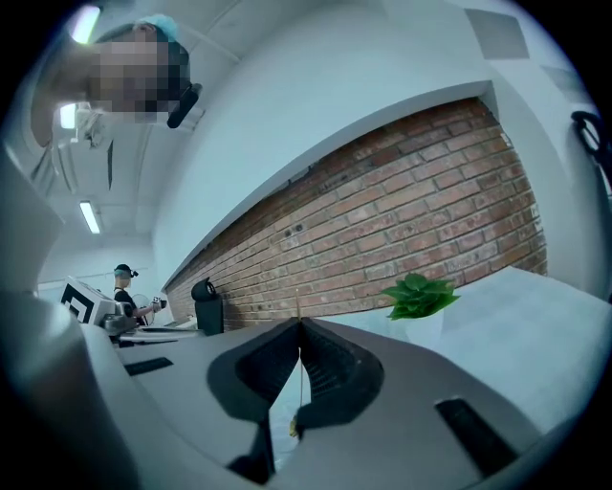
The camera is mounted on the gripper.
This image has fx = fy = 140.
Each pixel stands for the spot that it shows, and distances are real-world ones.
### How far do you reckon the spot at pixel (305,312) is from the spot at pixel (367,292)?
326 millimetres

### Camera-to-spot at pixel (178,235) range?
1318 millimetres

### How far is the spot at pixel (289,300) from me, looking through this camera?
728 millimetres

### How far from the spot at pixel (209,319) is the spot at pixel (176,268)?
1128 millimetres

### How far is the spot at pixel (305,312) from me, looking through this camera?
683 millimetres

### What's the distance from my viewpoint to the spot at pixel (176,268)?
1468 millimetres

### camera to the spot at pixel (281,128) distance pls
530 millimetres

